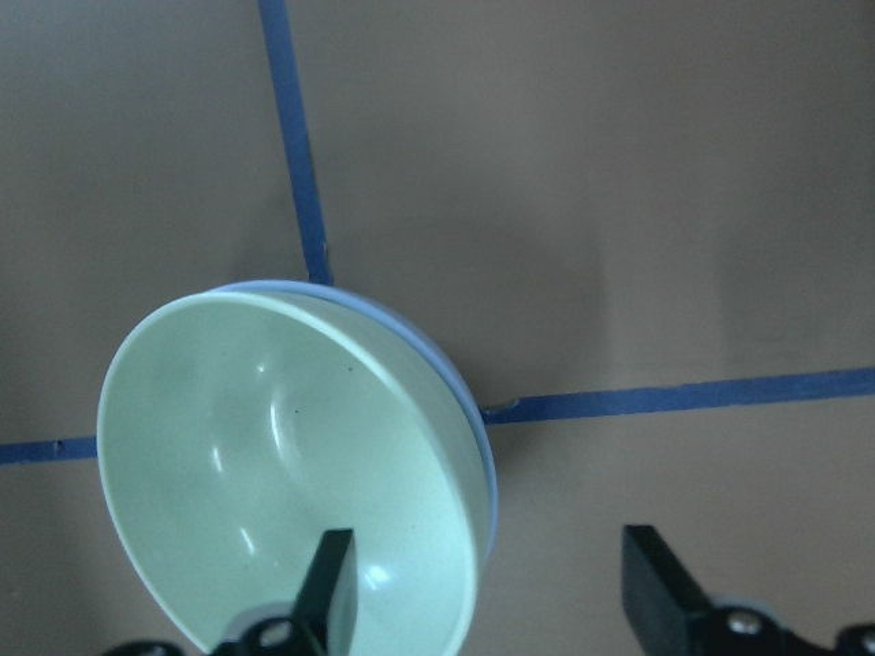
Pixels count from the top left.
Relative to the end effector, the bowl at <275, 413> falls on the left.
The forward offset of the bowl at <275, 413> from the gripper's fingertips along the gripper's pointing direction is 3.7 inches.
